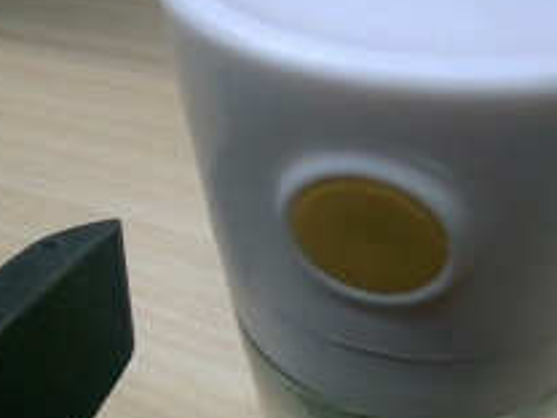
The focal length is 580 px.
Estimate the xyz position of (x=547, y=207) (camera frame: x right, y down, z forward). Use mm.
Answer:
(20, 0, 42)

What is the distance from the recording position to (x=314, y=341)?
0.200 feet

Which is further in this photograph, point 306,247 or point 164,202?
point 164,202

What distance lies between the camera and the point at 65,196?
22.9cm

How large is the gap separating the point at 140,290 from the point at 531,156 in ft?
0.552

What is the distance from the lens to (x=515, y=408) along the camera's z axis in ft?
0.214

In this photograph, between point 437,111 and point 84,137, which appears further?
point 84,137

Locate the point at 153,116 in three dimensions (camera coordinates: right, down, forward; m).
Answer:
(-0.053, -0.041, 0.265)

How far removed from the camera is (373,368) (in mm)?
60

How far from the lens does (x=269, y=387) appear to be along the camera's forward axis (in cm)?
8.1

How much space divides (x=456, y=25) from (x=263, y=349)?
0.046 metres

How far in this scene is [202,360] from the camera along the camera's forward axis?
172mm

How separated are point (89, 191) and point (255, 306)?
7.03 inches

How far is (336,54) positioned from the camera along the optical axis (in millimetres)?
39

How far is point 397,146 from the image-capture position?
40 millimetres

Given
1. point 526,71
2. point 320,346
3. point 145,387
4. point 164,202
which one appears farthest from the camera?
point 164,202

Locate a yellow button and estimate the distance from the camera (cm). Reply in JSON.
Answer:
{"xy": [368, 234], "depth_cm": 4.5}
